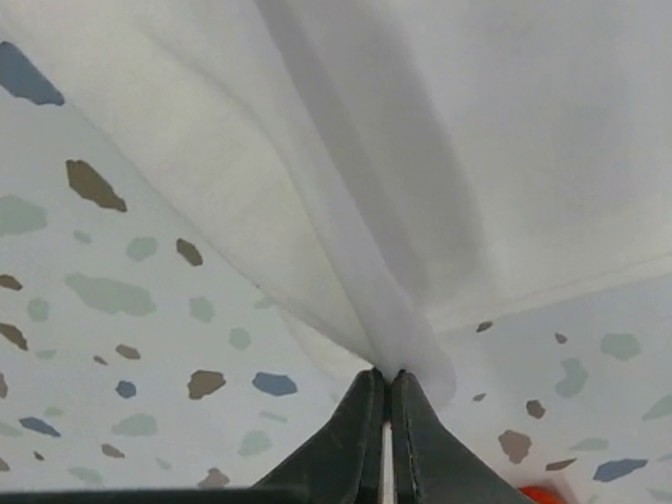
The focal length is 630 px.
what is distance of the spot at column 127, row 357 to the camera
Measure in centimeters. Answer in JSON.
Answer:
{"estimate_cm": 22.6}
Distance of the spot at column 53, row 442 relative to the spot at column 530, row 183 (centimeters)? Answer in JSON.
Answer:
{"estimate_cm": 21.6}
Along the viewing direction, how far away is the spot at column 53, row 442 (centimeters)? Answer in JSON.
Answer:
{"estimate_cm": 26.2}
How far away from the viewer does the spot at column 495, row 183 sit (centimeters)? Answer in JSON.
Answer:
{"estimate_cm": 16.8}
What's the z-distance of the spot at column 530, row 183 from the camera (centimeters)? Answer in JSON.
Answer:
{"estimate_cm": 16.6}
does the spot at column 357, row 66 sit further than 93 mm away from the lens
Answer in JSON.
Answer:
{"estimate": true}
